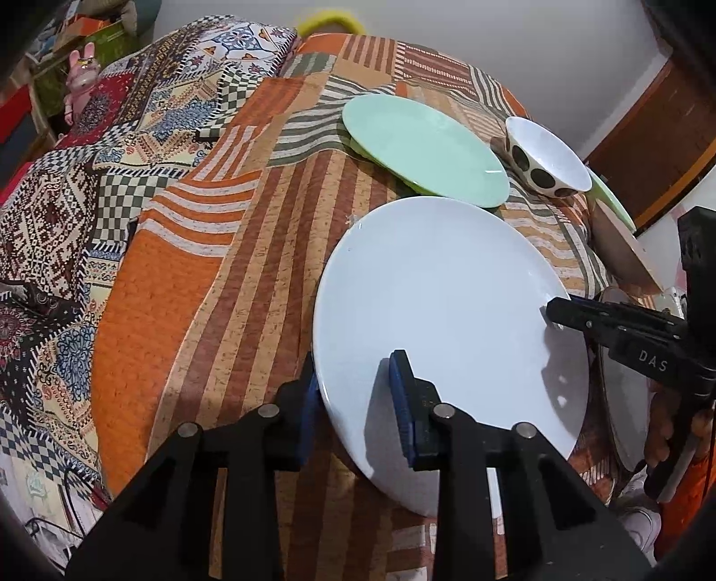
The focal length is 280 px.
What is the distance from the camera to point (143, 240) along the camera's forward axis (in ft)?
0.505

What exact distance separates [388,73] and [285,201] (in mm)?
479

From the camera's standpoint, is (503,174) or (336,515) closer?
(336,515)

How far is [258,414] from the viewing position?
7.6 centimetres

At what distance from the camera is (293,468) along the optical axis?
6.5 centimetres

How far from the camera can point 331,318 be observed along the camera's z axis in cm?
11.5

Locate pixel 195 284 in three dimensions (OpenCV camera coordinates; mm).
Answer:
(-105, -3, 155)

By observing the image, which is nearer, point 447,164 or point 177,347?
point 177,347

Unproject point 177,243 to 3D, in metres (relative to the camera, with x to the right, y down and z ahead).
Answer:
(-0.133, -0.033, 0.168)

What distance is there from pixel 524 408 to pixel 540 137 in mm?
380

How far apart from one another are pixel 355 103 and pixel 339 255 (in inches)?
7.79

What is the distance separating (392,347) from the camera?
0.420 feet

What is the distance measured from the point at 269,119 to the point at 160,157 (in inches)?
6.33

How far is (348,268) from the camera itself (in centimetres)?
12.9

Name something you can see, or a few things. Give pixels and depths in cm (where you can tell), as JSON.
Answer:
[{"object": "yellow arch", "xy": [329, 19]}, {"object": "large white plate", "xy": [439, 313], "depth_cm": 14.7}]

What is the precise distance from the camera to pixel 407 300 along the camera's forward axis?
142mm

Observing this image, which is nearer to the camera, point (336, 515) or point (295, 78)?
point (336, 515)

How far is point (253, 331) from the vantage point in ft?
0.471
